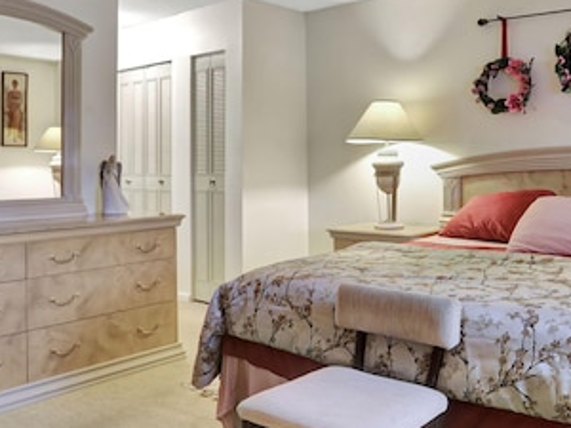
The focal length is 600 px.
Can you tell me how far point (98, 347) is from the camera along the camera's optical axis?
3.61 m

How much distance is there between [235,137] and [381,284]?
9.25 feet

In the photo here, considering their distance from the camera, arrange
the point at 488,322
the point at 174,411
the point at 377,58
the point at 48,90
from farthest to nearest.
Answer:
1. the point at 377,58
2. the point at 48,90
3. the point at 174,411
4. the point at 488,322

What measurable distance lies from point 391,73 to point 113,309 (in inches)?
98.5

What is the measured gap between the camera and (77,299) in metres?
3.52

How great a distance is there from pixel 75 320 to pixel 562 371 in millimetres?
2634

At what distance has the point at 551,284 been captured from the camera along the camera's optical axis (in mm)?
2079

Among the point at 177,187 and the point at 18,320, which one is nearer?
the point at 18,320

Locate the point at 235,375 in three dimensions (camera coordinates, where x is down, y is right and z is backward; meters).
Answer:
(0.67, -0.19, -2.70)

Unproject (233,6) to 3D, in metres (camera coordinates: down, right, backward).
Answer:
(-1.63, -0.39, -4.76)

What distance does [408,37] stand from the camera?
14.3 ft

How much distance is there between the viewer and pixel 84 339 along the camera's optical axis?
3559mm

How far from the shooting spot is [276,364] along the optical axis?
98.7 inches

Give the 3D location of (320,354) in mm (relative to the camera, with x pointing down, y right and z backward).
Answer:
(502, 142, -2259)

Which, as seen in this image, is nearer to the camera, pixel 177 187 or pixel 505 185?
pixel 505 185

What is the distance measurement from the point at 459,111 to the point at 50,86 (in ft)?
8.49

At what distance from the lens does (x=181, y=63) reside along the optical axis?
5281 mm

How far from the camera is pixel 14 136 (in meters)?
3.67

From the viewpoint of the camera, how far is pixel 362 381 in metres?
1.92

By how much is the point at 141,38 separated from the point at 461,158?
324 centimetres

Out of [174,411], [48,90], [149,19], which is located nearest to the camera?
[174,411]

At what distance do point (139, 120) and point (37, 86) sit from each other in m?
1.98
